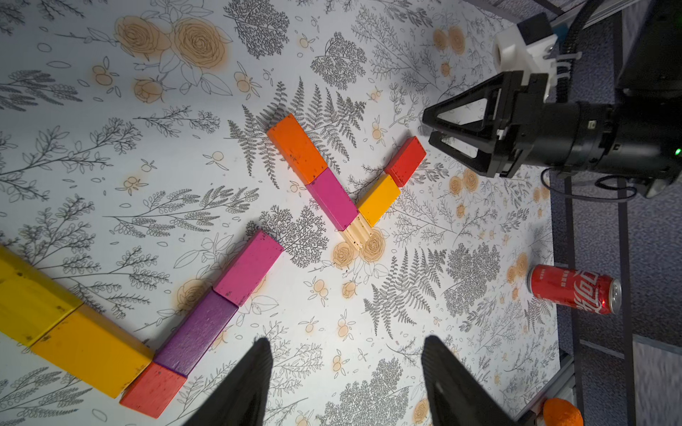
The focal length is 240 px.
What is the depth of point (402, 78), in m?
0.321
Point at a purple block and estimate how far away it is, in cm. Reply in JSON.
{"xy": [188, 343], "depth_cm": 19.2}
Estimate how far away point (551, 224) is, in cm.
53.7
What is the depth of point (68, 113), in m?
0.169
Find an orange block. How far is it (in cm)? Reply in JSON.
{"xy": [287, 135], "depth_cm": 23.1}
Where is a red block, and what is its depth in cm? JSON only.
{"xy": [406, 160], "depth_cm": 30.6}
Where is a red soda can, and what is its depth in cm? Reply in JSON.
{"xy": [583, 290], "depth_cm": 40.5}
